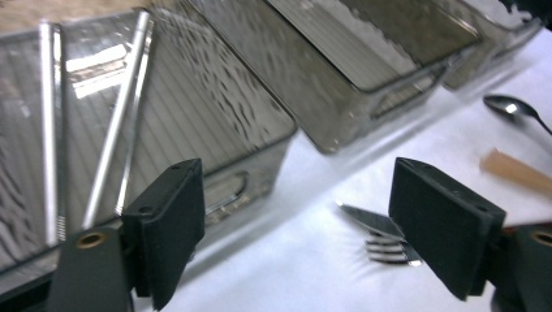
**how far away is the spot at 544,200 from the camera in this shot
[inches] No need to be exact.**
10 inches

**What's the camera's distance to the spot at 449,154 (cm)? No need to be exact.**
26 centimeters

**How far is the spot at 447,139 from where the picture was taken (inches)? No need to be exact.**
11 inches

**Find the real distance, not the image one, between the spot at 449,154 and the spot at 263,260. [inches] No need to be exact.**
8 inches

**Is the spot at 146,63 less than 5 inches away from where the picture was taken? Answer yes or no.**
no

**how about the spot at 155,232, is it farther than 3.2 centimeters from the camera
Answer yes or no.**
yes

